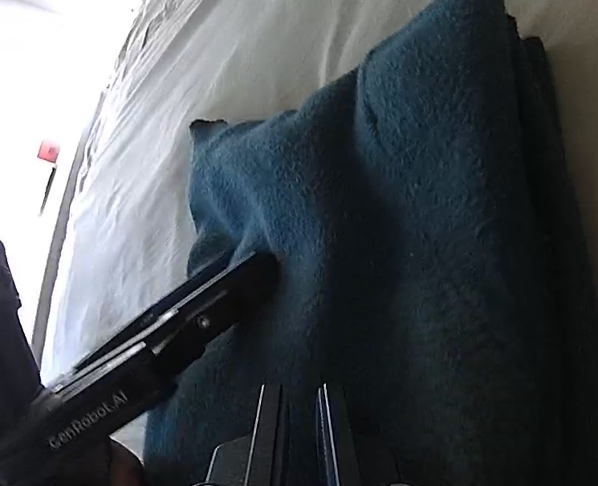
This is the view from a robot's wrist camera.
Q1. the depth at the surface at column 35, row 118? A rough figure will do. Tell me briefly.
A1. Depth: 7 ft.

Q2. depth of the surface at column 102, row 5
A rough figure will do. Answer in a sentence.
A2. Its depth is about 7 ft.

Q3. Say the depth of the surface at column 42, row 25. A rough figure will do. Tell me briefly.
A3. 6 ft, roughly.

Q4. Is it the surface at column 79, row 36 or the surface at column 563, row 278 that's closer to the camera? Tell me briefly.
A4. Looks like the surface at column 563, row 278.

